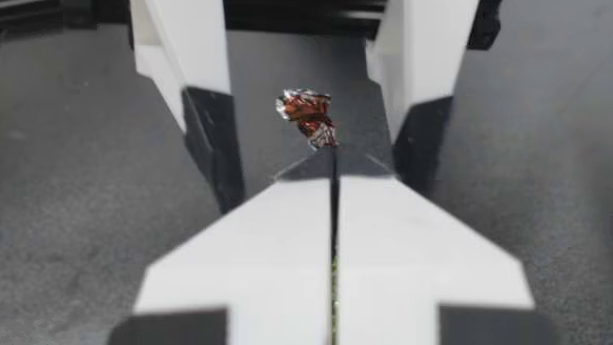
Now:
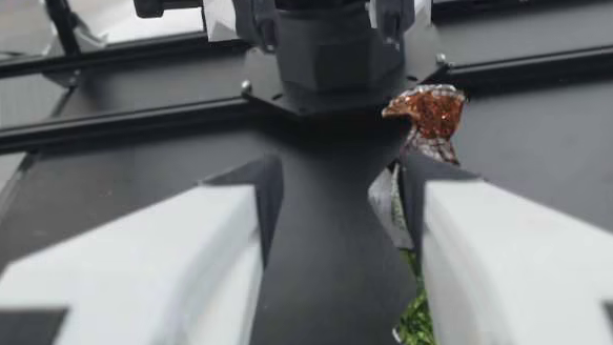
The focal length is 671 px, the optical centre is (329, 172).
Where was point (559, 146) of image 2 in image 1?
[588, 18]
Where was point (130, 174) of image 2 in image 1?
[108, 60]
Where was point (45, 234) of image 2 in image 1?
[23, 137]
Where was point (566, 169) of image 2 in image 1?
[595, 49]
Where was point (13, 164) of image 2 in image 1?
out of view
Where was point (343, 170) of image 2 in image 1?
[344, 53]
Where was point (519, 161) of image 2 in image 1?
[543, 38]
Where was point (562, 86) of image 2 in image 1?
out of view
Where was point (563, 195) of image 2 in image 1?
[591, 82]
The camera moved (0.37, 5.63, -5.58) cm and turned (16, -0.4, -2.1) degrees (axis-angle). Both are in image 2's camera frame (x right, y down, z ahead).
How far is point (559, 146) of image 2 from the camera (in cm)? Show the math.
In image 1: (588, 18)
Lens distortion: small
Corrected for the turn = (588, 18) rotated by (-16, 0.4, 2.1) degrees = (590, 217)
Shift in y = 217 - 146 = 71 px
Pixels from centre = 217 - 172 = 45 px
Depth = (focal length × move down - pixels from centre × move ahead) / shift = (671 × 5.63 - 45 × (-5.58)) / 71 = (3777.73 - (-251.1)) / 71 = 4028.83 / 71 = 56.7 cm
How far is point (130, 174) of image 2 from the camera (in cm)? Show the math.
In image 1: (108, 60)
Lens distortion: small
Corrected for the turn = (108, 60) rotated by (-16, 0.4, 2.1) degrees = (116, 241)
Shift in y = 241 - 174 = 67 px
Pixels from centre = 241 - 172 = 69 px
Depth = (focal length × move down - pixels from centre × move ahead) / shift = (671 × 5.63 - 69 × (-5.58)) / 67 = (3777.73 - (-385.02)) / 67 = 4162.75 / 67 = 62.1 cm
